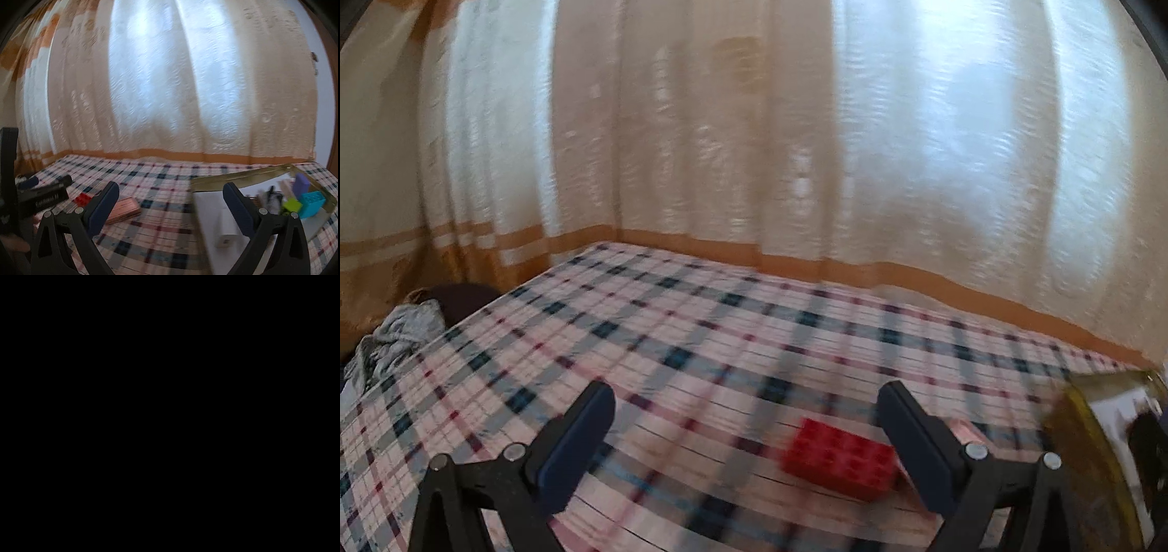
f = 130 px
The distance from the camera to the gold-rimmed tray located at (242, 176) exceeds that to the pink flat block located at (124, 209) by 37 mm.
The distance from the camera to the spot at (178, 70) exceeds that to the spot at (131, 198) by 65 mm.
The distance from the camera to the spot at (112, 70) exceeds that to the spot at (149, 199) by 70 mm.
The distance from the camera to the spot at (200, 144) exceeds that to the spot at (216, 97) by 63 mm.
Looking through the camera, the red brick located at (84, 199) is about 208 mm away.
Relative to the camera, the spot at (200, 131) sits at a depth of 365 mm.
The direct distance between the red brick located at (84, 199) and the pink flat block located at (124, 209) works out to 98 mm.
